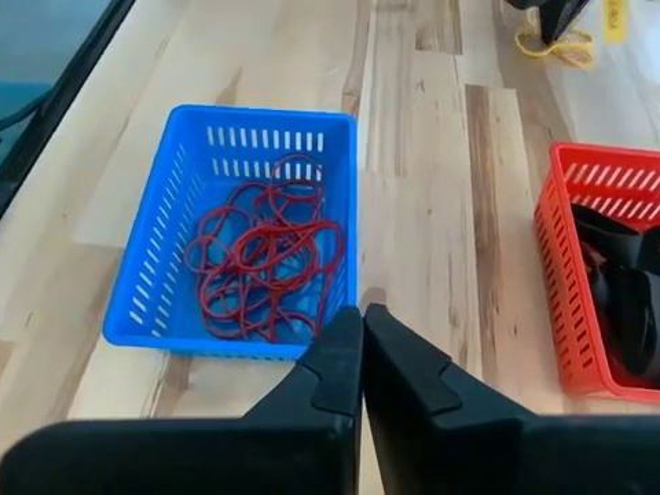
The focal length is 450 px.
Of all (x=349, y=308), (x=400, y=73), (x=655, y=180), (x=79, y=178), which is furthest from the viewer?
(x=400, y=73)

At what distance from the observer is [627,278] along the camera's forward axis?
25.0 cm

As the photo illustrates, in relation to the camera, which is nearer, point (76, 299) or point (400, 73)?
point (76, 299)

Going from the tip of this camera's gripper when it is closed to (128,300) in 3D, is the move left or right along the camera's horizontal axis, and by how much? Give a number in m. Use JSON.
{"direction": "left", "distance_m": 0.106}

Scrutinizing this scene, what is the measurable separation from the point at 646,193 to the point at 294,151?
231 mm

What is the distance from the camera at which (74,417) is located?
0.230 metres

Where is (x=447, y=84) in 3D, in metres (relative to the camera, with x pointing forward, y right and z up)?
(0.383, 0.101, 0.140)

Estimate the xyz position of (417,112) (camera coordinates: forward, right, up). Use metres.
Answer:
(0.364, 0.071, 0.110)

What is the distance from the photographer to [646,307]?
238 millimetres

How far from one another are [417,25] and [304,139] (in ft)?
0.733

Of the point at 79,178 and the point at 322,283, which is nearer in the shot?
the point at 322,283

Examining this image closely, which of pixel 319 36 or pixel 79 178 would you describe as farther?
pixel 319 36

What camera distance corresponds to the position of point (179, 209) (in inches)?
10.68

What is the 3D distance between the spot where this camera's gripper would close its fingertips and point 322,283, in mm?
159

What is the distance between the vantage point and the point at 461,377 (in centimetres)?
6.9

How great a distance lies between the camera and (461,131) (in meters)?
0.355

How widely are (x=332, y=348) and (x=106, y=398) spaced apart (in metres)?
0.207

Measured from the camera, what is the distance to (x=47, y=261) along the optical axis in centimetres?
27.5

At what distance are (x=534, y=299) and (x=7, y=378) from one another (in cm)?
30.9

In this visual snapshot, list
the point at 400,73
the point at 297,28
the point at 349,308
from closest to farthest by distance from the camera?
the point at 349,308, the point at 400,73, the point at 297,28

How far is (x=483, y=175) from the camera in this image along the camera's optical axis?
1.089ft

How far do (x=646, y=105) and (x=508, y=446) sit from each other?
45.1cm

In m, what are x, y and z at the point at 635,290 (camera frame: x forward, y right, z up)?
(0.244, 0.167, -0.024)

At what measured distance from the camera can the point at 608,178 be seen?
0.286 m

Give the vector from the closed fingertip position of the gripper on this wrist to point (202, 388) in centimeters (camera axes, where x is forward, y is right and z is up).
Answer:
(13.2, -7.8, -5.8)

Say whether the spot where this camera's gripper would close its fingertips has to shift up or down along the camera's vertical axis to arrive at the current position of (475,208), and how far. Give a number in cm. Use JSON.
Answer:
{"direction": "up", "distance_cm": 4.6}

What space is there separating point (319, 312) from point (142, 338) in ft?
0.324
